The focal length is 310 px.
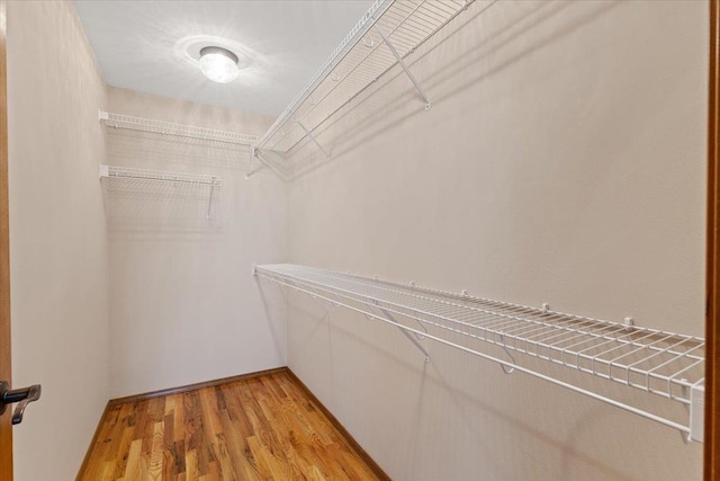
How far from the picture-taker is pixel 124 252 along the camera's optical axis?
2355 mm

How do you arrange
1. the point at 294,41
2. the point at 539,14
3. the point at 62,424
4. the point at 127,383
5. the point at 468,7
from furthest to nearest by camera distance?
the point at 127,383, the point at 294,41, the point at 62,424, the point at 468,7, the point at 539,14

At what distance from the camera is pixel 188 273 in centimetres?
257

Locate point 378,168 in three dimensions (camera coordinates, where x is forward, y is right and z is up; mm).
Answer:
(1614, 97, 375)

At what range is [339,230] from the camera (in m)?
2.01

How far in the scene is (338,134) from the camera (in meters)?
2.02

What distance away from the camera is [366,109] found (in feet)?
5.66

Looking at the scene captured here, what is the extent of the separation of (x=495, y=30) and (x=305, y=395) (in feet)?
8.42

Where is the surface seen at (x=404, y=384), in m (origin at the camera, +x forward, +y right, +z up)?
(1.45, 0.21, -0.67)

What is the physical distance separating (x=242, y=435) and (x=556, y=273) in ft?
6.78

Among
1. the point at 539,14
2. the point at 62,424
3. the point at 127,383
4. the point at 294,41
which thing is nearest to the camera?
the point at 539,14

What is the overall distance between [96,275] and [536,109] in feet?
8.09

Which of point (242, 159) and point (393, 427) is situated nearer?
point (393, 427)

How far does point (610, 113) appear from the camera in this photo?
2.43 feet

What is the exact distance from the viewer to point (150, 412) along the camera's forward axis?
7.33 ft

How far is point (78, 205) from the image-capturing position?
63.0 inches

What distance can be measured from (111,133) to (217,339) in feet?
5.94

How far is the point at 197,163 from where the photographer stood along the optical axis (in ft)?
8.51

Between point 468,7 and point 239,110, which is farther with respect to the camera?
point 239,110

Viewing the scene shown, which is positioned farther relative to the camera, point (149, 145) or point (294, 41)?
point (149, 145)

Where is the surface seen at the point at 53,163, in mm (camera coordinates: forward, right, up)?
(1278, -1265, 316)

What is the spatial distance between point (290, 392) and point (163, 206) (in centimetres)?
182

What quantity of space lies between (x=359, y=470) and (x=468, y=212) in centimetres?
151
